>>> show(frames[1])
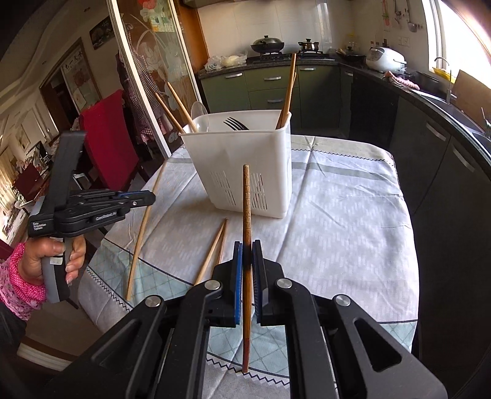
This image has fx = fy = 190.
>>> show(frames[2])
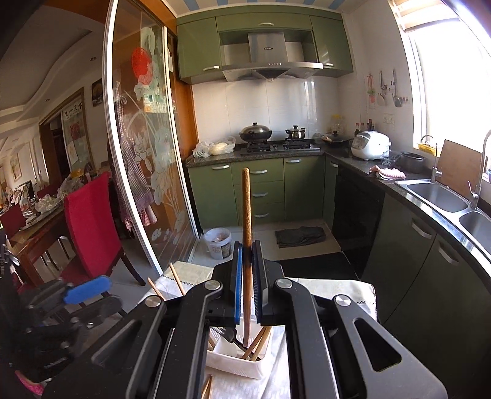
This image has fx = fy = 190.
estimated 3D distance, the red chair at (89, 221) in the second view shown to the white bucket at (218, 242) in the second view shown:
101.6 centimetres
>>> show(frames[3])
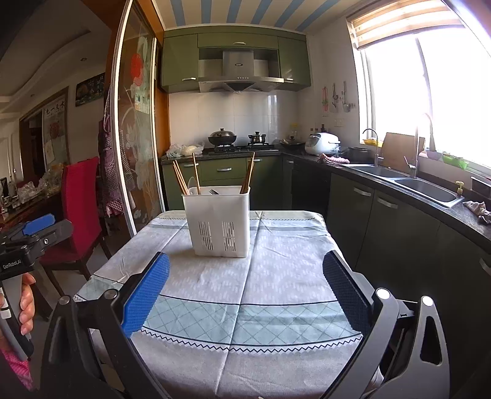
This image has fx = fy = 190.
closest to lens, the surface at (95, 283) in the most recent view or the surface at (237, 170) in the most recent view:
the surface at (95, 283) in the most recent view
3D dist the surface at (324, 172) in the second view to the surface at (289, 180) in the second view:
35.2 centimetres
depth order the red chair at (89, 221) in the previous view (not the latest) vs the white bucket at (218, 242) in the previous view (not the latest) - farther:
the white bucket
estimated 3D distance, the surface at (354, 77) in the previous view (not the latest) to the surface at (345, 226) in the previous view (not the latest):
155.9 centimetres
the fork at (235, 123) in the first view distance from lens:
25.3 centimetres
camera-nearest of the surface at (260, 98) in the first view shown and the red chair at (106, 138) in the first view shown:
the red chair at (106, 138) in the first view shown
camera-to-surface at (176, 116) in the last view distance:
211.7 centimetres
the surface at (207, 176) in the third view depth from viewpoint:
191.0 centimetres
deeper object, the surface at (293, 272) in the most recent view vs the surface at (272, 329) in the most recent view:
the surface at (293, 272) in the most recent view
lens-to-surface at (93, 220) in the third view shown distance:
103.5 centimetres
